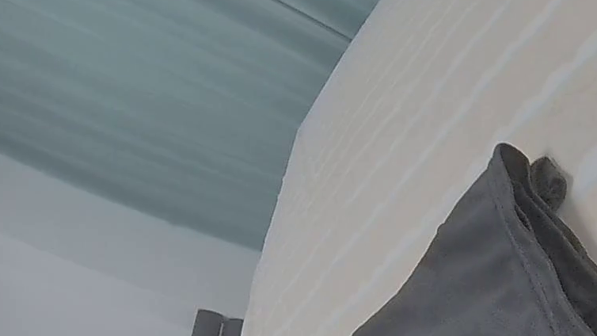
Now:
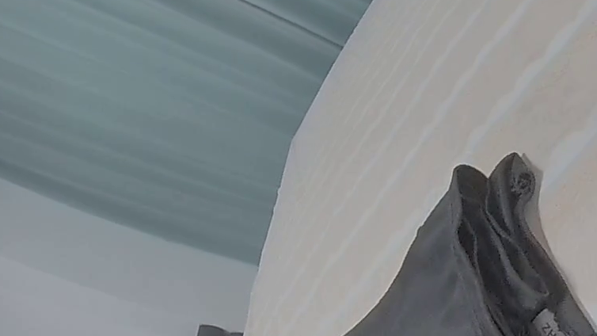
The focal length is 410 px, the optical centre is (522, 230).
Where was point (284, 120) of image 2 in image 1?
[292, 107]
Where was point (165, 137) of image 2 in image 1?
[171, 120]
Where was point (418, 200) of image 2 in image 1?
[438, 194]
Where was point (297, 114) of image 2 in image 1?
[305, 102]
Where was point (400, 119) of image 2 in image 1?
[417, 114]
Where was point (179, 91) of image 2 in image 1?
[187, 75]
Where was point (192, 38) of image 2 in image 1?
[202, 22]
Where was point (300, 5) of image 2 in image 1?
out of view
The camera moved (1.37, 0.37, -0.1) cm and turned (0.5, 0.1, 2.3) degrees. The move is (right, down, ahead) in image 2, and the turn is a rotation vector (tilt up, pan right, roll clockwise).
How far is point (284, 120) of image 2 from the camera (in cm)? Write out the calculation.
Same point in image 1: (292, 107)
Lens distortion: too large to triangulate
Estimated depth: about 163.0 cm
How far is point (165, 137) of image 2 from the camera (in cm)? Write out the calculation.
Same point in image 1: (171, 120)
Lens distortion: too large to triangulate
Estimated depth: about 150.4 cm
